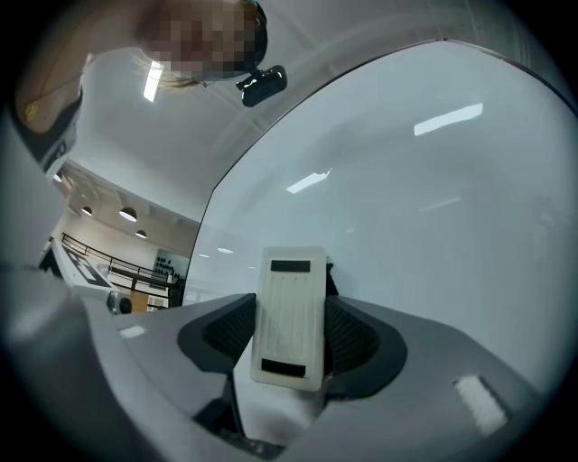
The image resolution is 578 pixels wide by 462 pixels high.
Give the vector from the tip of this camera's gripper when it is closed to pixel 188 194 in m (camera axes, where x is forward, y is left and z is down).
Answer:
(2.207, 2.046, -0.741)

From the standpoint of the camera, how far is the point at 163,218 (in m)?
4.638

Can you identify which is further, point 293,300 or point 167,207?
point 167,207

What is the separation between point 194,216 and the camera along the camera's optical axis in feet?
7.744

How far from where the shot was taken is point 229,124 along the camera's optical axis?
2022mm

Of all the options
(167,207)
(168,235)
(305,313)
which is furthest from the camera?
(168,235)

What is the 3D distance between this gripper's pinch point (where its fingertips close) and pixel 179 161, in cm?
328.9

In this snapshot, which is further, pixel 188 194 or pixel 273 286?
pixel 188 194

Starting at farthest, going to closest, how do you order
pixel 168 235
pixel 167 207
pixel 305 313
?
pixel 168 235 > pixel 167 207 > pixel 305 313

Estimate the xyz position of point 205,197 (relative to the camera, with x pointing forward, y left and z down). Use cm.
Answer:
(259.1, 181.6, -67.3)

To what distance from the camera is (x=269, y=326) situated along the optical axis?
8.6 centimetres

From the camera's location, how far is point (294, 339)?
0.079 metres

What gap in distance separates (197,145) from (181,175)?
0.686m

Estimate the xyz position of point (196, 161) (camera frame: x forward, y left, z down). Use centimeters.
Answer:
(233.3, 196.3, -141.4)

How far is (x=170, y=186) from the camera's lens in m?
2.044

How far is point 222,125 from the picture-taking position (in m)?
2.022

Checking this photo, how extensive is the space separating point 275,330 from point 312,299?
36 mm

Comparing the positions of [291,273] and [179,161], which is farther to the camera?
[179,161]

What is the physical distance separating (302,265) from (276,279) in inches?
0.90

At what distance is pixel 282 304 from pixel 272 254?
0.130 ft

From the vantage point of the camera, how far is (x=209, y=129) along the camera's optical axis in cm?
200.3

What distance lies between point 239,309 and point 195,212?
2.998m

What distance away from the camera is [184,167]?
7.233 feet

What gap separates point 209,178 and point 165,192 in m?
0.972

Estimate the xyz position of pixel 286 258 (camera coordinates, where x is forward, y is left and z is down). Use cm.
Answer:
(10.4, 0.3, 2.3)
